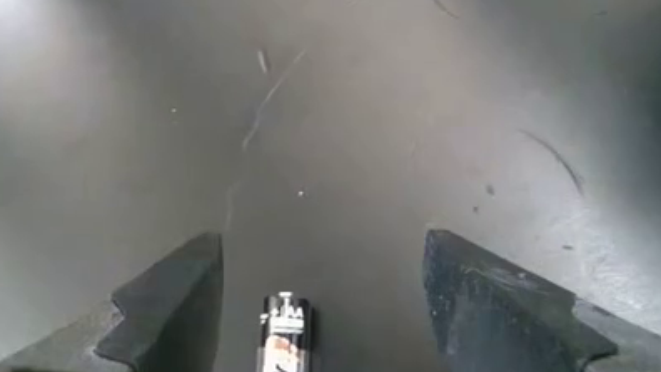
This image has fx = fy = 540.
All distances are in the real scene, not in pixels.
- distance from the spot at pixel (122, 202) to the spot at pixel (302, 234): 0.070m
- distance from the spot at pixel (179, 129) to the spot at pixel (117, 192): 0.033m
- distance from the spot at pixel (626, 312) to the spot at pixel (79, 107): 0.200m
